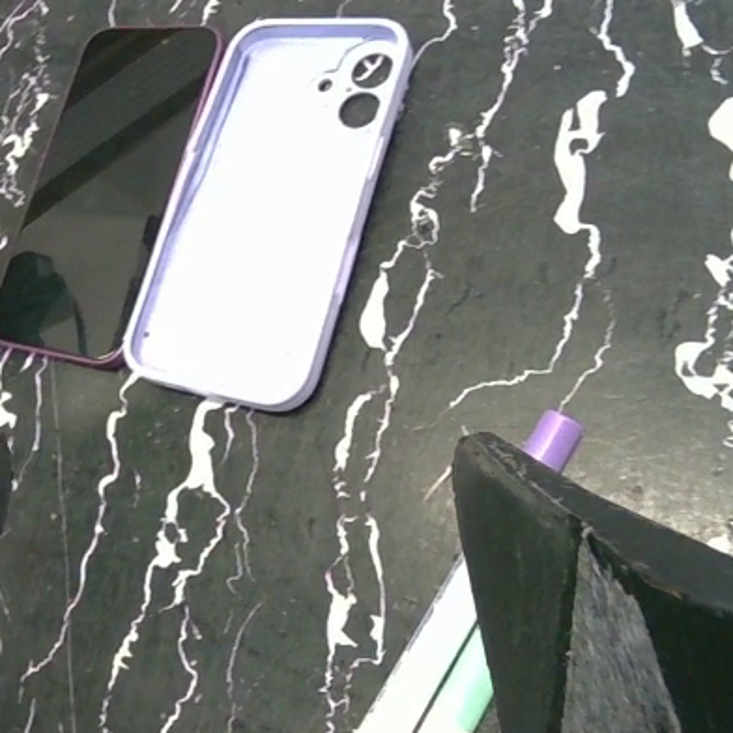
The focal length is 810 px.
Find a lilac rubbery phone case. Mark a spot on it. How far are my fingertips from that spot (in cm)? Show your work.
Where the fingertips would meet: pixel (227, 448), depth ~ 14.9 cm
Lilac rubbery phone case: pixel (260, 232), depth ~ 30.0 cm
Forward = object depth - fingertip depth = 30.0 - 14.9 = 15.1 cm
Right of the fingertips ~ 0.4 cm
Down from the fingertips ~ -6.2 cm
Straight-line distance = sqrt(forward**2 + right**2 + down**2) = sqrt(15.1**2 + 0.4**2 + (-6.2)**2) = 16.3 cm
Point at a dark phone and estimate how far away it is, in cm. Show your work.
Location: (79, 251)
Edge pixels: (47, 353), (154, 28)
Size in the image = sqrt((154 - 47)**2 + (353 - 28)**2) = 342 px
True size ~ 14.5 cm
Depth = focal length * true size / size in the image = 810 * 14.5 / 342 = 34.3 cm
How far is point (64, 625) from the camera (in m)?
0.285
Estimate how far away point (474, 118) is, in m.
0.286
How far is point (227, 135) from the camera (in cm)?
31.8
